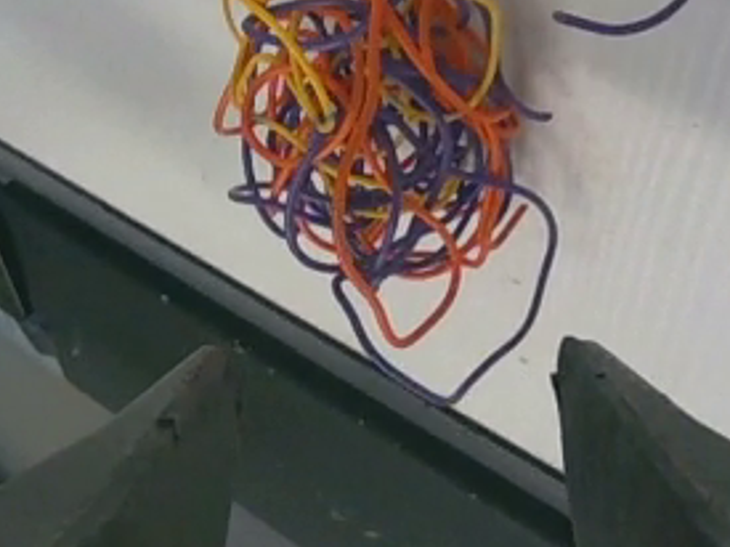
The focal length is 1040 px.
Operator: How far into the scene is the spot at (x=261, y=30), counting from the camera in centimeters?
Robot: 20.2 centimetres
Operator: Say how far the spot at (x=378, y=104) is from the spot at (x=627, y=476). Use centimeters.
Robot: 10.8 centimetres
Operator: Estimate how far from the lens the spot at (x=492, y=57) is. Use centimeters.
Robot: 19.3 centimetres
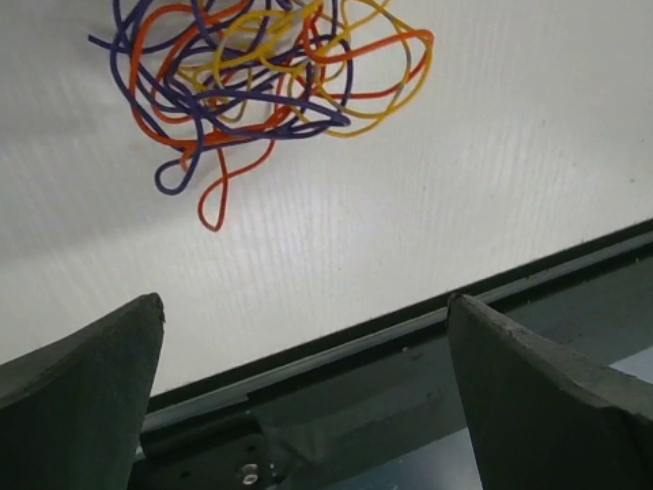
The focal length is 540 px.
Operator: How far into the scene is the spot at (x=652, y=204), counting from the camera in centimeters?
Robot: 35.2 centimetres
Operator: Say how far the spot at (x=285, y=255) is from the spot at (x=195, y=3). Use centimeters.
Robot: 13.1 centimetres
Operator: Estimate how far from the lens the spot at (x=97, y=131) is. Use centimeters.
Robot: 17.9 centimetres
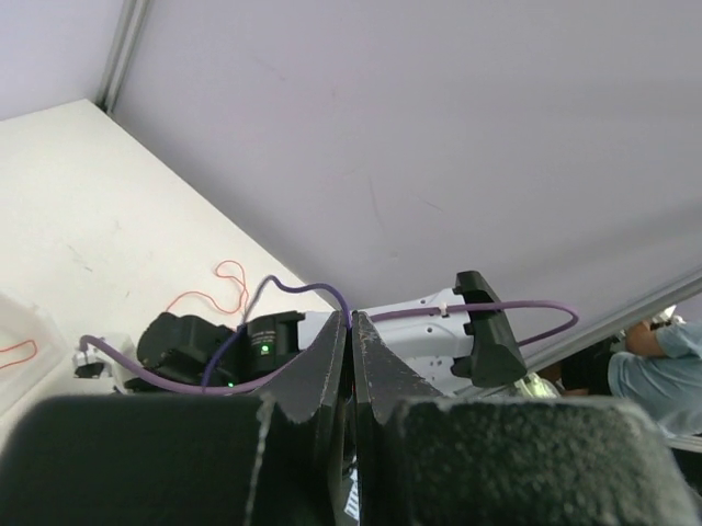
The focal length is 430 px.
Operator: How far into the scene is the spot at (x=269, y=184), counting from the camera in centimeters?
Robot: 88.8 centimetres
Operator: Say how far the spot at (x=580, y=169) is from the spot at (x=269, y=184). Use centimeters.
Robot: 57.4 centimetres
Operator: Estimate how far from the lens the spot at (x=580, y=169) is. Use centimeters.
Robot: 66.9 centimetres
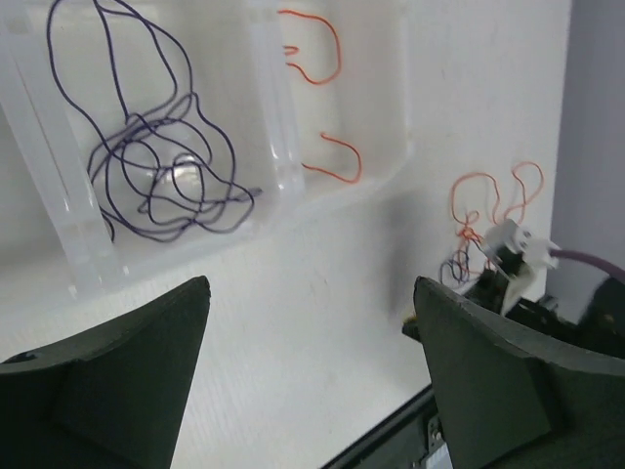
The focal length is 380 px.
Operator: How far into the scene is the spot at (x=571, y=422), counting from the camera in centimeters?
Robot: 5.8 centimetres
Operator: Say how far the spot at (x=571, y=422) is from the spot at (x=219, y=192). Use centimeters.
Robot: 26.4 centimetres
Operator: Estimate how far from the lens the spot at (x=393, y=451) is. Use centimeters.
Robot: 51.8 centimetres
